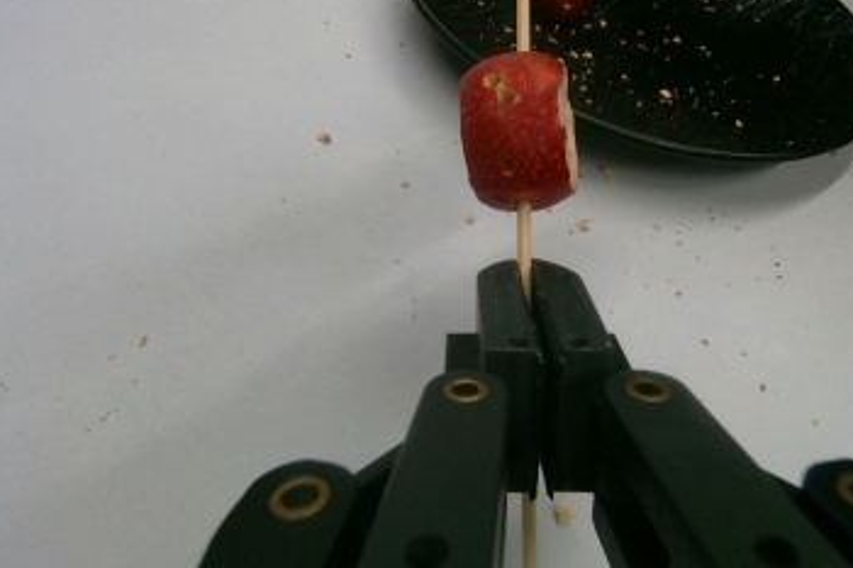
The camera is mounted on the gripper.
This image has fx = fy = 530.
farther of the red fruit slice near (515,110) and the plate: plate
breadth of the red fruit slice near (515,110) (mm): 19
